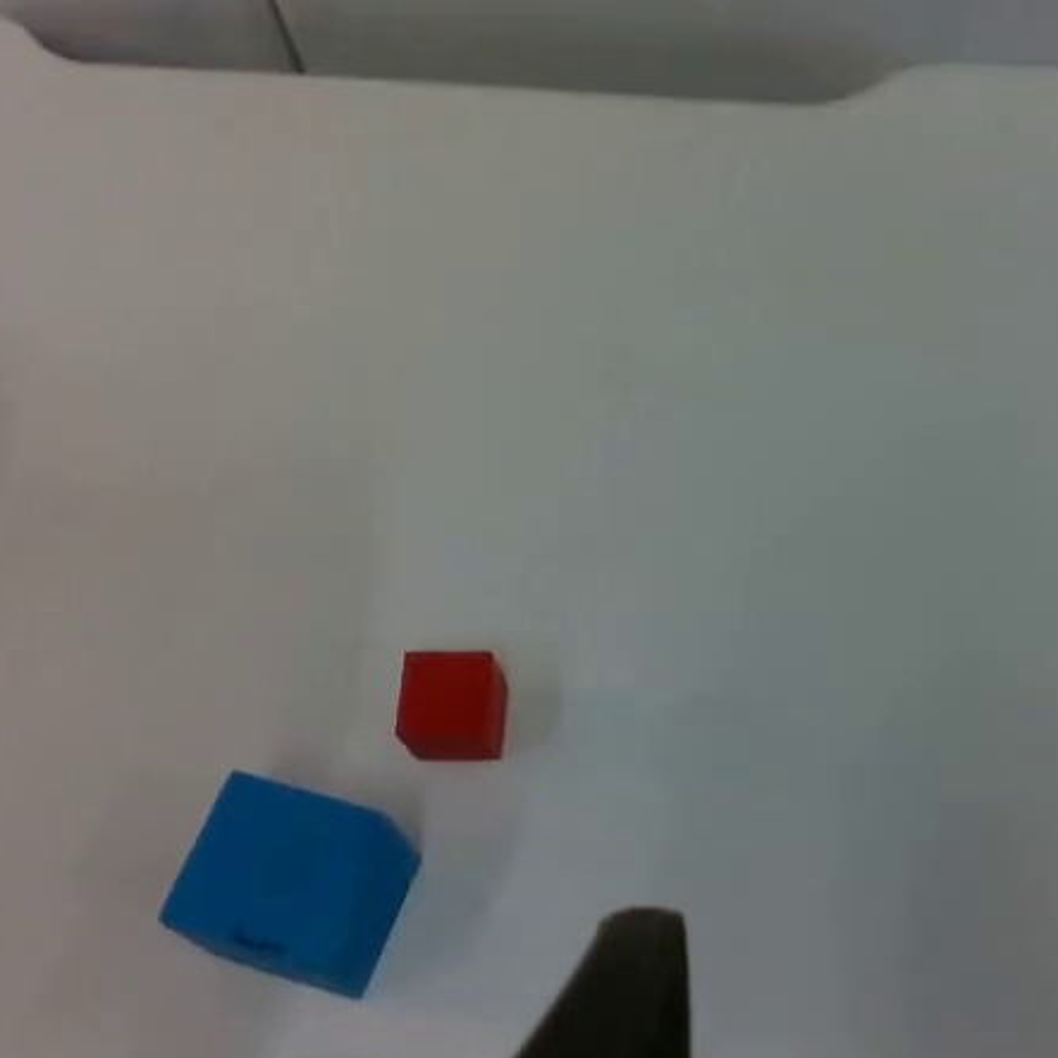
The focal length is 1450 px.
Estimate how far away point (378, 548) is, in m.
0.548
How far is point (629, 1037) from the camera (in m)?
0.093
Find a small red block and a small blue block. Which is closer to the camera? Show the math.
Small red block: at (450, 717), depth ≈ 48.2 cm
Small blue block: at (297, 877), depth ≈ 43.5 cm
Compare the depths: 43.5 < 48.2
Closer to the camera: small blue block
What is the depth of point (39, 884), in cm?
48.8
